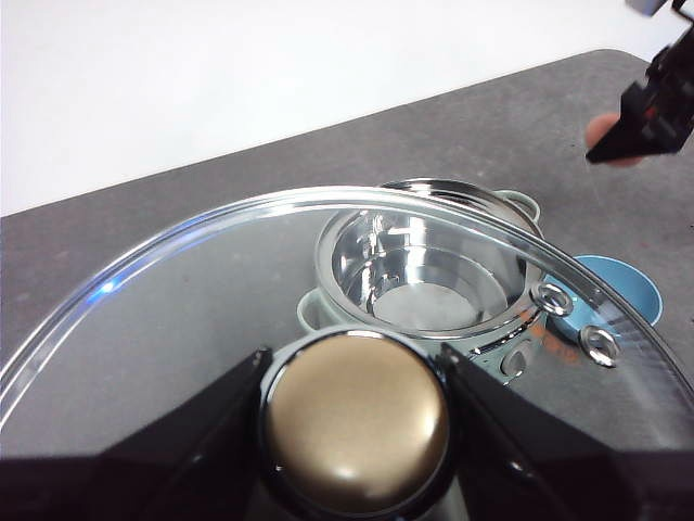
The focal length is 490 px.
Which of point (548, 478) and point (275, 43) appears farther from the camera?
point (275, 43)

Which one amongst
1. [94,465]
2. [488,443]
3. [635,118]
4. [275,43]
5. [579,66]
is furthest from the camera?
[579,66]

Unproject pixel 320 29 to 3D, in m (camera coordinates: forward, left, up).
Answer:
(0.839, 0.059, 0.393)

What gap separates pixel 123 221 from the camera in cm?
78.8

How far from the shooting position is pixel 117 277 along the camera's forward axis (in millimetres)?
209

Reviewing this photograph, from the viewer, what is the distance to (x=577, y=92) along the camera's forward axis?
0.981 metres

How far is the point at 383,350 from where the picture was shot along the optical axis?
0.113m

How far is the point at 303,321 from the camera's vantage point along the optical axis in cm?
46.4

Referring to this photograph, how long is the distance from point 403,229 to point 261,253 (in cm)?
23.4

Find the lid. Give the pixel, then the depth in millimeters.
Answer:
(196, 294), 663 millimeters

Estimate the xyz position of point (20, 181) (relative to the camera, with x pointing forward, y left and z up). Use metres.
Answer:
(0.797, 0.540, 0.128)

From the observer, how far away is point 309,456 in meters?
0.099

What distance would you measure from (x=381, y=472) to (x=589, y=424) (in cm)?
48.0

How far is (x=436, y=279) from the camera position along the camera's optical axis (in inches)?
23.41

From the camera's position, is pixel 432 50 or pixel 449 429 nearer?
pixel 449 429

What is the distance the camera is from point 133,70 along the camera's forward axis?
0.759 metres

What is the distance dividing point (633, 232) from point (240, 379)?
0.720m

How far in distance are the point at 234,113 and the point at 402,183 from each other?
17.12 inches
